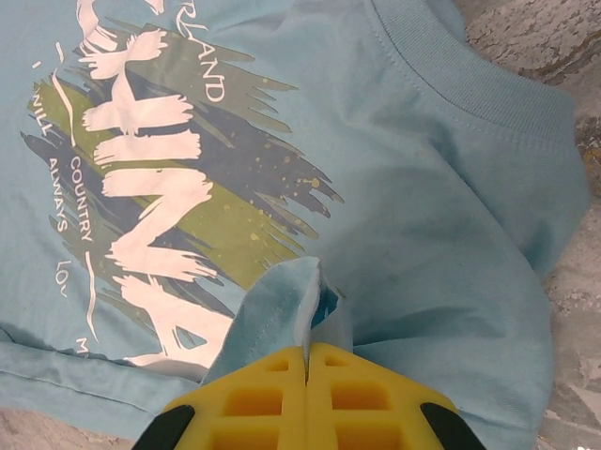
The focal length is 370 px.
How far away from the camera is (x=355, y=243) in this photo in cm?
18.5

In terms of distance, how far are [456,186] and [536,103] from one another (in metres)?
0.044

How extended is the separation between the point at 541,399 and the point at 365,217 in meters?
0.102

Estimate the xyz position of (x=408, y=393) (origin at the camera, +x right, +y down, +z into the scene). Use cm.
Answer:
(2.0, 3.1, 6.7)

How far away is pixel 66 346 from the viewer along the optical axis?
11.90 inches

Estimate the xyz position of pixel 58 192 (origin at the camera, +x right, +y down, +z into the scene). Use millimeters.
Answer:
(-210, -28, 314)

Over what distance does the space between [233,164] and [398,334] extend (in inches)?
5.37

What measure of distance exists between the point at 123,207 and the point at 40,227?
11.7cm

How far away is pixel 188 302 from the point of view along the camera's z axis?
9.47 inches

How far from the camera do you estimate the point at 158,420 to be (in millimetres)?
61

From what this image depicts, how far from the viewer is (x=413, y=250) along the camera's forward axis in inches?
6.48

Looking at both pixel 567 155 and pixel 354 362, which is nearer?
pixel 354 362

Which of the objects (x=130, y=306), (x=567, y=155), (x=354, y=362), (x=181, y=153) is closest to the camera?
(x=354, y=362)

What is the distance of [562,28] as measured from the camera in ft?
0.492

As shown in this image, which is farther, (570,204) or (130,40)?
(130,40)

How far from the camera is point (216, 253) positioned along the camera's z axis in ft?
0.757

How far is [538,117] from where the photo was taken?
0.473 ft

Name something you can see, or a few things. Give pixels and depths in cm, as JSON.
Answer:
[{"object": "collar", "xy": [441, 65], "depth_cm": 16.4}]
